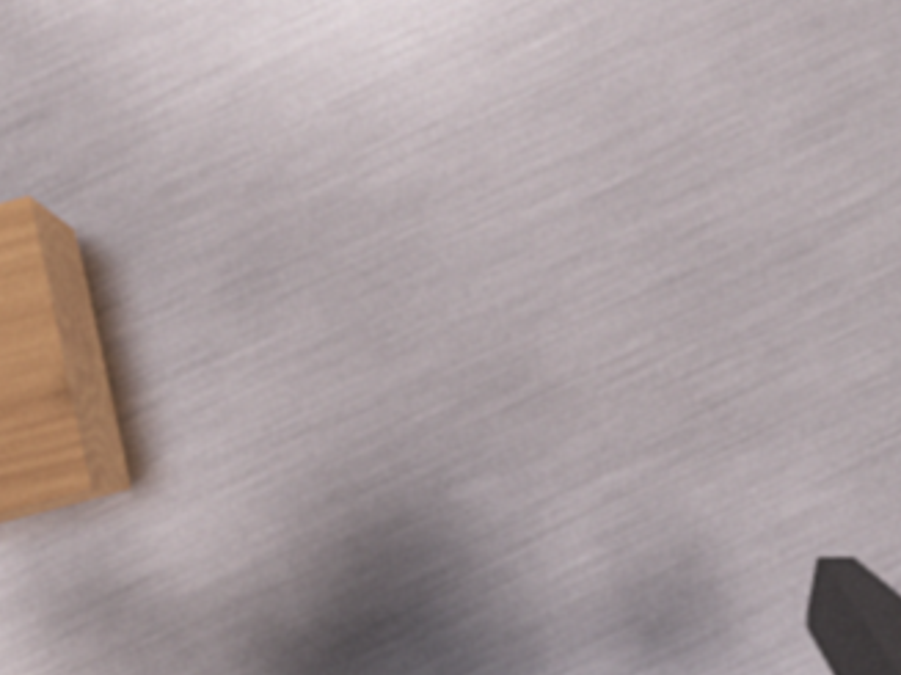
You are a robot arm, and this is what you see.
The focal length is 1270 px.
need to line the fingers up with the spot at pixel (607, 205), which way, left or right?
[1] right
[2] left
Answer: [1]
how far from the spot at pixel (712, 651) are the gripper tips right now
[1] 3.2 inches
[2] 1.1 inches
[3] 1.8 inches
[4] 5.5 inches
Answer: [1]
Ignoring left-right and up-down, how far ahead of the fingers along the gripper's axis is the spot at pixel (607, 205)?
[1] 1.5 inches
[2] 2.8 inches
Answer: [2]
